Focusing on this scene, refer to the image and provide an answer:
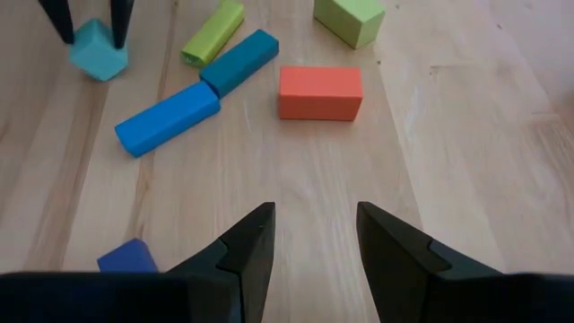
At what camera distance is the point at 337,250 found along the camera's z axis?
189 mm

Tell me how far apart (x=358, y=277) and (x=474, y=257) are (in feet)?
0.258

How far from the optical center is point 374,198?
8.07 inches

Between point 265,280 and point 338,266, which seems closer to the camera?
point 265,280

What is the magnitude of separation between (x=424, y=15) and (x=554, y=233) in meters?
0.225

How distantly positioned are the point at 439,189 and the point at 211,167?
0.546ft

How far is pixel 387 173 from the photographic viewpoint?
214 mm

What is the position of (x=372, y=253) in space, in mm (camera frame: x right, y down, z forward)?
(26, 28, 89)

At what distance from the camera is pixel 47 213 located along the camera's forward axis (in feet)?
0.643

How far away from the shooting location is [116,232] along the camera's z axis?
0.191m

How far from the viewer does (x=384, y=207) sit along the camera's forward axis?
202mm

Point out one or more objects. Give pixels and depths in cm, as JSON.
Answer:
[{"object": "orange brick", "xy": [320, 91], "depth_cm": 21.0}]

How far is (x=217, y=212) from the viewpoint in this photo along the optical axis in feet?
0.652

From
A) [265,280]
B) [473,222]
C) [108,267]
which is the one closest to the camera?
[265,280]

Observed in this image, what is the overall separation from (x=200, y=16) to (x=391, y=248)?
0.293m

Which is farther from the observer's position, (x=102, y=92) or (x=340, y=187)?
(x=102, y=92)

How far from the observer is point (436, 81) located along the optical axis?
25.5 centimetres

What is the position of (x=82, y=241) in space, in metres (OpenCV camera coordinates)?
(-0.135, 0.051, 0.188)
